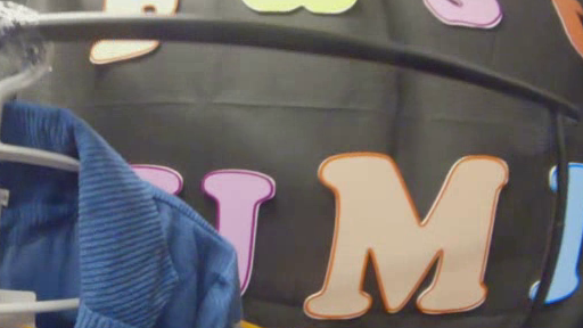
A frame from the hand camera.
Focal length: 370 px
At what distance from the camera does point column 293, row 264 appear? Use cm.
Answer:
61.1 cm.
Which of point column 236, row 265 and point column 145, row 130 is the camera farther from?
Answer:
Point column 145, row 130.
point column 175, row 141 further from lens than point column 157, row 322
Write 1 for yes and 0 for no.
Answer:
1
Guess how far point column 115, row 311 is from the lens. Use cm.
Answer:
14.9 cm.
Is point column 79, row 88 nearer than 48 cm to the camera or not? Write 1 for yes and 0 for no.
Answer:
0
